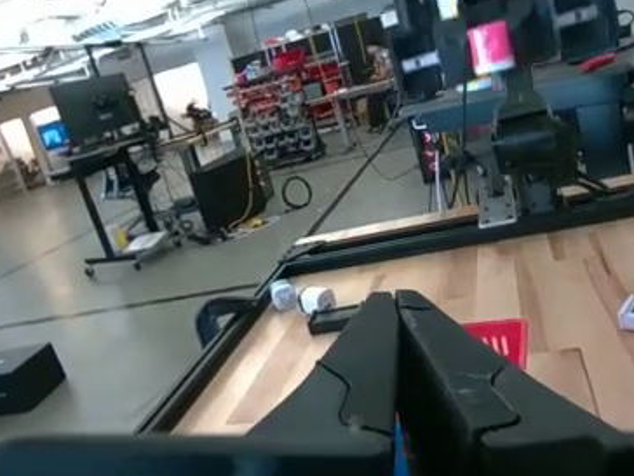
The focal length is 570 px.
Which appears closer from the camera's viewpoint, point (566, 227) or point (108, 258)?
point (566, 227)

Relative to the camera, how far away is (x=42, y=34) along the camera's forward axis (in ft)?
16.40

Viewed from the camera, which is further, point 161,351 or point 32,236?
point 32,236

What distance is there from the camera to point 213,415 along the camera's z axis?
532mm

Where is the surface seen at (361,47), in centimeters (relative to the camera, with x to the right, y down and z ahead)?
(39.7, -169.0, 493.7)

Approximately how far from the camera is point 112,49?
5066 millimetres

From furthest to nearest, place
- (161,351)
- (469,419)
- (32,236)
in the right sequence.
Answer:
(32,236)
(161,351)
(469,419)

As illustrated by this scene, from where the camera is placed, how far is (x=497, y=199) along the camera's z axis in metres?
0.79

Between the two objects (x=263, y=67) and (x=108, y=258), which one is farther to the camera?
(x=263, y=67)

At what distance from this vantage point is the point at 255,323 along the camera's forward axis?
0.71 metres

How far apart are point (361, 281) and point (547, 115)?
308 mm

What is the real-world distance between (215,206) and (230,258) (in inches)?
26.91

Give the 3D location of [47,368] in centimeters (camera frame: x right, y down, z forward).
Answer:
(-132.2, 64.0, 285.4)

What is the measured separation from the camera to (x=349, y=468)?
0.116 feet

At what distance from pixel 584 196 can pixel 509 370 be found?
2.434 feet

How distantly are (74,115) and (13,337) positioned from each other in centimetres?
145.0

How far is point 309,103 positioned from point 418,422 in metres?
5.19

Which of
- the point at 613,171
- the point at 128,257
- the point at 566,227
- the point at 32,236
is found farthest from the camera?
the point at 32,236

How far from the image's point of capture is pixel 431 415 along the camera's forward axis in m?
0.08

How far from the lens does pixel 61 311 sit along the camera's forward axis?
3.80 m

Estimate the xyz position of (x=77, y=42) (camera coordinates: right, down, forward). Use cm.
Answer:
(-214.6, -175.4, 506.7)

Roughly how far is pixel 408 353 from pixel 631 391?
1.255ft

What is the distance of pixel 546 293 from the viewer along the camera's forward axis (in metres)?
0.56
